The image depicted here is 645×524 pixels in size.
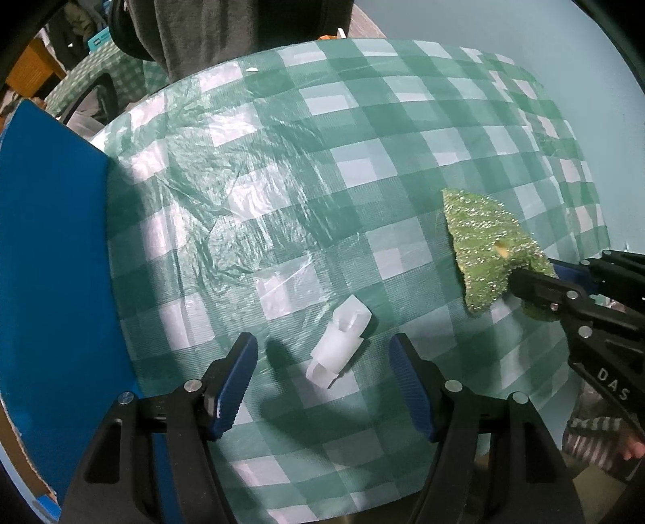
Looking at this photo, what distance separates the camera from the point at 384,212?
14.4 centimetres

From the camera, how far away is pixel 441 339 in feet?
0.465

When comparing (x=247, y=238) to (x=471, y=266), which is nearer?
(x=471, y=266)

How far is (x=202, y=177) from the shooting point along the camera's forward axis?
14.0 centimetres

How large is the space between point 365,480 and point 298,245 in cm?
17.6

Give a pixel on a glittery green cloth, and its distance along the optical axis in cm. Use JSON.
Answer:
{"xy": [483, 246], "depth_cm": 11.7}

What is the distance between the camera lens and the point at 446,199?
0.420 feet

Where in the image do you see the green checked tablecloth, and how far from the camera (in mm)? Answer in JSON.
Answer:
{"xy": [322, 161], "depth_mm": 144}

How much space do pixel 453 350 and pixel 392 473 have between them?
10.5 cm

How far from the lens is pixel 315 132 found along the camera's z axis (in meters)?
0.145

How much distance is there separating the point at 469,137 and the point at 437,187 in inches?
2.59

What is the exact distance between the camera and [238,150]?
0.465 feet

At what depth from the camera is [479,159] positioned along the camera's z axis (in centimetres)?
15.1

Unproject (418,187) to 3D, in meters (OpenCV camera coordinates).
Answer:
(0.064, -0.056, 0.147)

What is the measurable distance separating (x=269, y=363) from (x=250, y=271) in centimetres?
5.5

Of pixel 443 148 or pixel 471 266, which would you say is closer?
pixel 471 266

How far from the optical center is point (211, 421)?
6.3 centimetres

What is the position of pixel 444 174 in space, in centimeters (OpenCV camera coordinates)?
(8.6, -6.8, 14.8)
